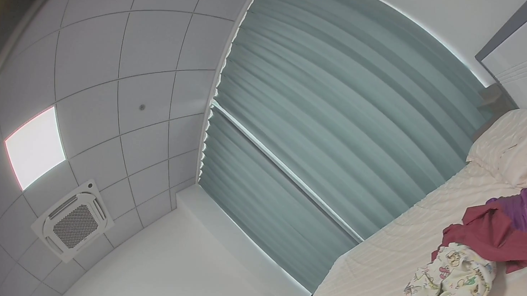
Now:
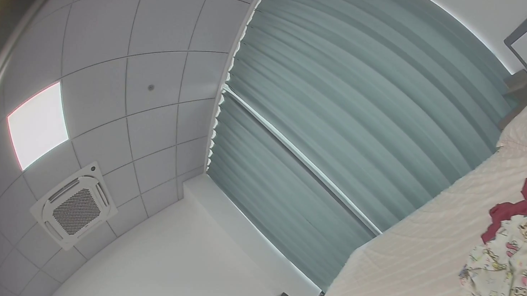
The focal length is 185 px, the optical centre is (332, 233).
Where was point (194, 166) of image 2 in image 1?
[186, 177]
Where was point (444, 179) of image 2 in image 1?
[420, 191]
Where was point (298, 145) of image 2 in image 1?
[284, 159]
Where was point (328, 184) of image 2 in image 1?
[312, 196]
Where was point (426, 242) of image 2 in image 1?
[392, 255]
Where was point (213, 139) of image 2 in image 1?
[204, 152]
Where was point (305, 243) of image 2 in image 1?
[294, 250]
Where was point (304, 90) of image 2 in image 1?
[287, 108]
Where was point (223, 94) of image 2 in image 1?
[212, 109]
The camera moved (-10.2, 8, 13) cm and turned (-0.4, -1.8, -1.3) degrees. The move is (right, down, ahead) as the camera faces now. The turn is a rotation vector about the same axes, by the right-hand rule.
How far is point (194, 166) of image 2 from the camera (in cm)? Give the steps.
Same point in image 1: (186, 177)
Lens distortion: too large to triangulate
Estimated depth ≈ 246.0 cm
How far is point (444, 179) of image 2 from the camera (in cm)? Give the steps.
Same point in image 1: (420, 191)
Lens distortion: too large to triangulate
Estimated depth ≈ 137.0 cm
